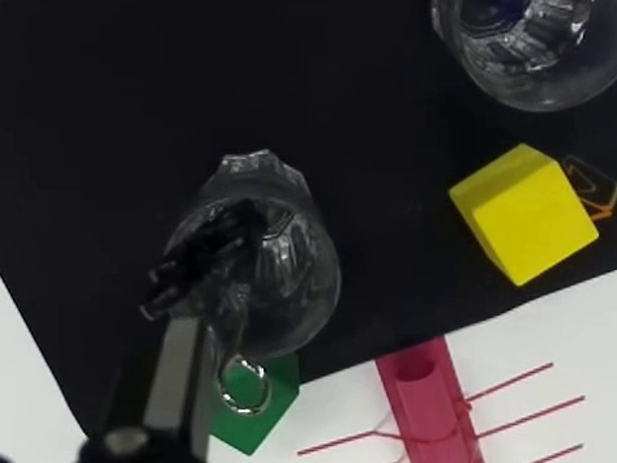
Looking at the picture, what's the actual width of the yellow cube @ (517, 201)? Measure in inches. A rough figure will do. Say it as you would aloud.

two inches

